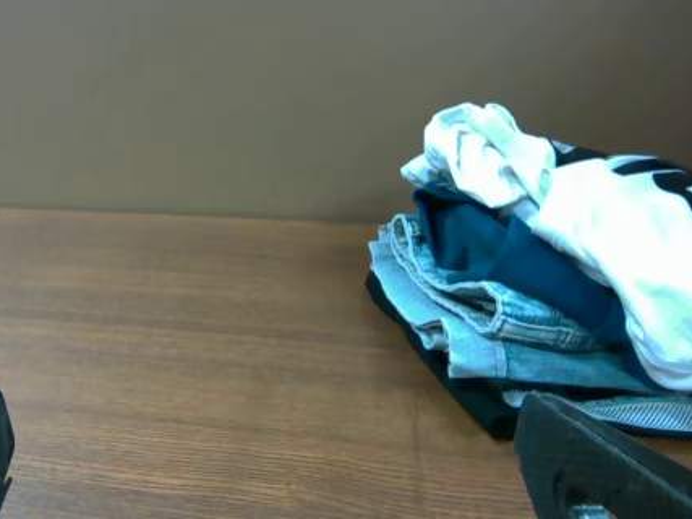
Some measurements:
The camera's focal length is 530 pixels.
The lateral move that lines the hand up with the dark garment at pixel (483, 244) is 146 mm right.
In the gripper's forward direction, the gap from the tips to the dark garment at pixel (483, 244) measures 263 mm.
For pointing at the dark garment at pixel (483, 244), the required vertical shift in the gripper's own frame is down.
